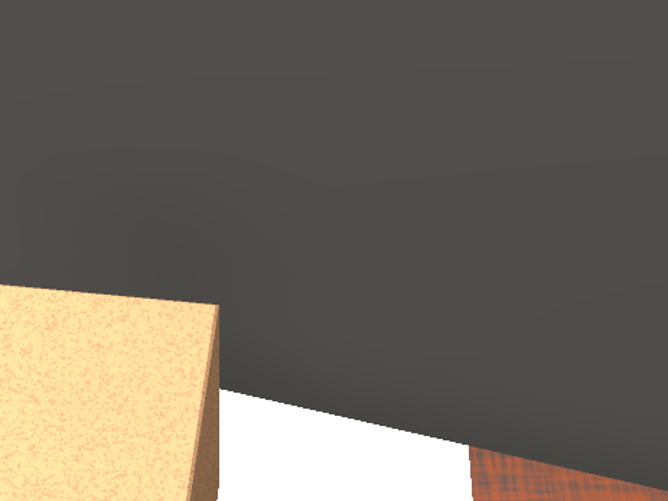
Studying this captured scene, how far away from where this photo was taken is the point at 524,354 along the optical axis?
42.0 centimetres

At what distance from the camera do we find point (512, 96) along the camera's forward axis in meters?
0.350

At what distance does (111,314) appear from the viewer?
14.85 inches

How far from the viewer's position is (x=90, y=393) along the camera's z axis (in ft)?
1.191

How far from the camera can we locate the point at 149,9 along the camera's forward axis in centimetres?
35.4

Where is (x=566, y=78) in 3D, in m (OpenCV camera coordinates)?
(0.049, -0.036, 0.342)

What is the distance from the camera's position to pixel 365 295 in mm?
416

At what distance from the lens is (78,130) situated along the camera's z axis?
0.391m

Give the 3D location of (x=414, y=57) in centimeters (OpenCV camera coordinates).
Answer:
(1.7, -4.2, 34.7)

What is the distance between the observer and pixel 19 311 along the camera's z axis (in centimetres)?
37.6

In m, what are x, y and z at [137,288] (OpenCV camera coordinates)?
(-0.053, 0.010, 0.436)

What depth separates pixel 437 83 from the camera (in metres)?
0.352
